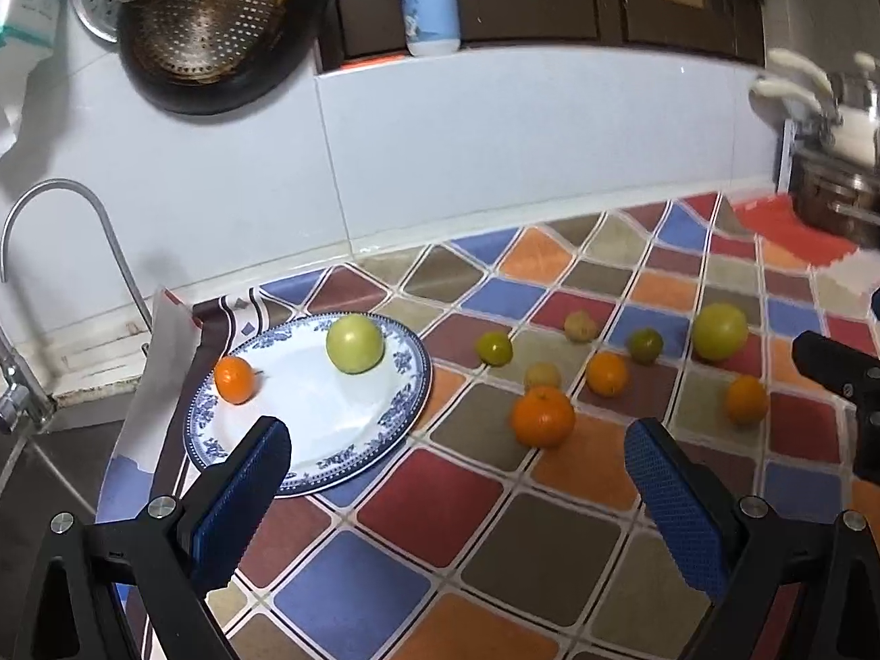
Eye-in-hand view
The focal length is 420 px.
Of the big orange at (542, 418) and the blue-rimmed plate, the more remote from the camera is the blue-rimmed plate.
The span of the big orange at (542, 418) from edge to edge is 1.6 inches.
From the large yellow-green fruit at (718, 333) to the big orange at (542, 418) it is 6.4 inches.
